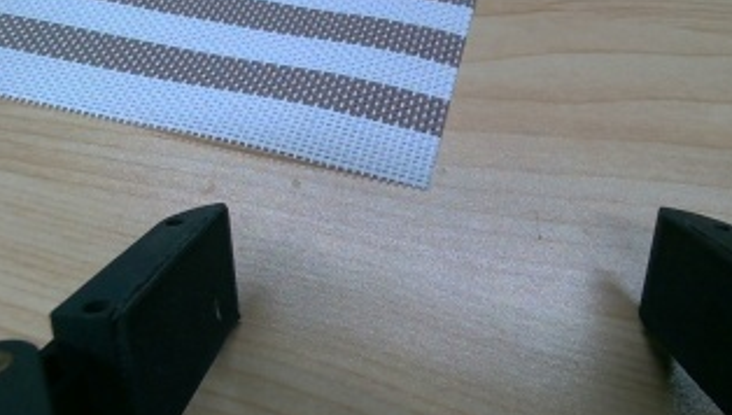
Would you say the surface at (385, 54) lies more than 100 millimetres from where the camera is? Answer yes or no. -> Yes
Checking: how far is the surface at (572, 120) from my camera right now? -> Approximately 120 millimetres
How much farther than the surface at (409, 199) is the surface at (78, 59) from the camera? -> Approximately 24 millimetres
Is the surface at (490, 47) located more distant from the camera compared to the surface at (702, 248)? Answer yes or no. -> Yes
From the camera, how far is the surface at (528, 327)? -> Approximately 98 millimetres
